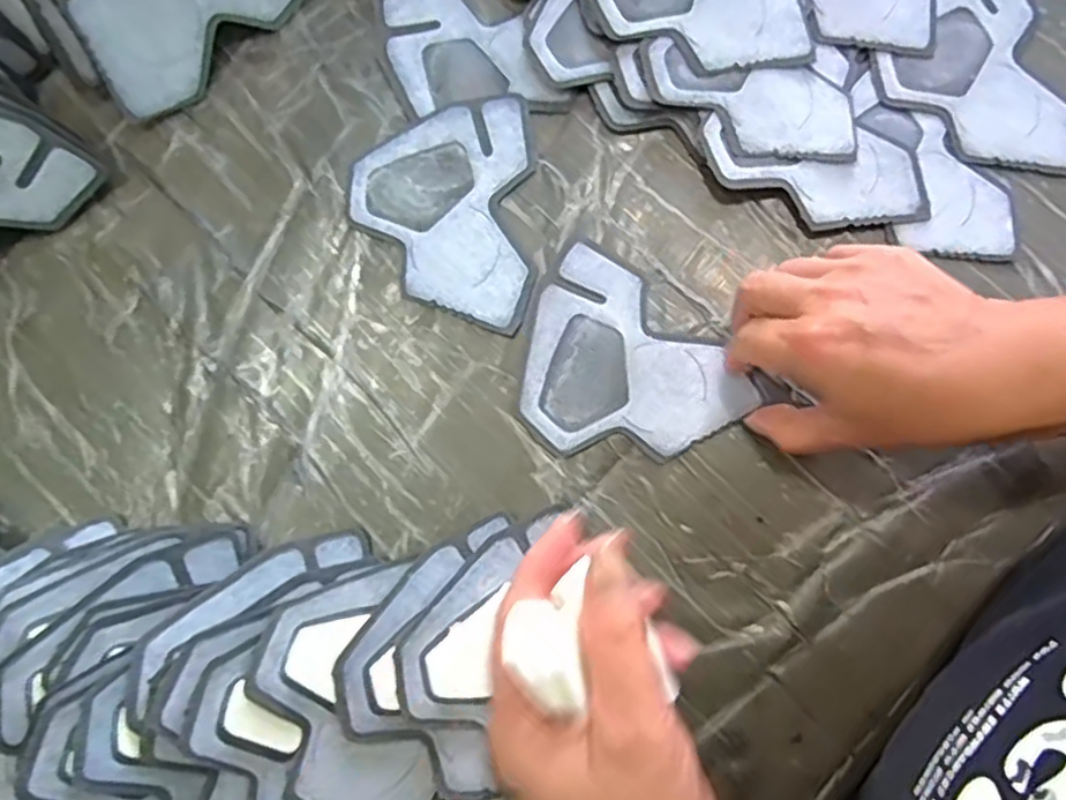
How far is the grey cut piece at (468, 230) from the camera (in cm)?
39.7
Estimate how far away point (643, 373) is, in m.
0.377
